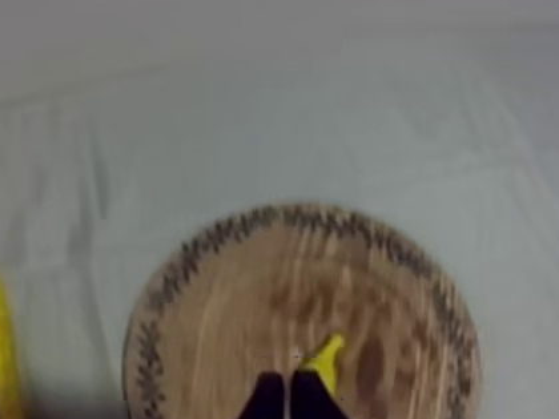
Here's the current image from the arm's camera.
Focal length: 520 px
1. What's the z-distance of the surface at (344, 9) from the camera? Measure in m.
0.571 m.
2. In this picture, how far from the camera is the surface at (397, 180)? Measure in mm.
538 mm.
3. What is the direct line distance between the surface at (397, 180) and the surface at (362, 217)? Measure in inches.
2.6 in.
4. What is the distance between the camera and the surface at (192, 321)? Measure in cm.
44.8 cm.
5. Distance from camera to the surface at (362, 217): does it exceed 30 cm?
Yes.
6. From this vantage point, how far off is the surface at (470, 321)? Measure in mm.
470 mm.
